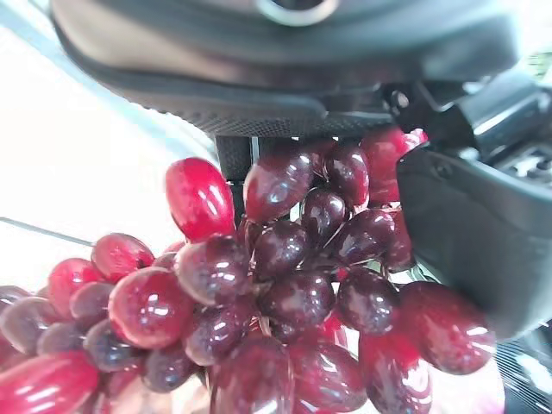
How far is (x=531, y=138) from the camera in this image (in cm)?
6.1

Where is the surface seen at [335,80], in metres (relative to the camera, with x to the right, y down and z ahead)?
(0.007, -0.021, 0.042)

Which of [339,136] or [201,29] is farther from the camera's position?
[339,136]

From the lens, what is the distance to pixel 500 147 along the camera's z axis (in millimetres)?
61

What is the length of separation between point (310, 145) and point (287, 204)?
0.074 ft

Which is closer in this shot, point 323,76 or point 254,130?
point 323,76

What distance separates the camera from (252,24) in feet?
0.111

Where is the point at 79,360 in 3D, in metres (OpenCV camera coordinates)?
(-0.047, 0.032, 0.058)

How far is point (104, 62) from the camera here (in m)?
0.039

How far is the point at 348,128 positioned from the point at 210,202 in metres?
0.040

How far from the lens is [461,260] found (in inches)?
2.39

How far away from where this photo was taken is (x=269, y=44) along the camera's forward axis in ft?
0.117

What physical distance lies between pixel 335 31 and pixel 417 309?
0.055 meters

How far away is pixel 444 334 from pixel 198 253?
5.2 centimetres

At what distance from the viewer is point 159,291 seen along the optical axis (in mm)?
54

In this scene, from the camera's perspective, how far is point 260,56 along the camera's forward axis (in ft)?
0.122

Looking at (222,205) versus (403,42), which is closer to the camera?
(403,42)

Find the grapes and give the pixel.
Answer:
(285,297)
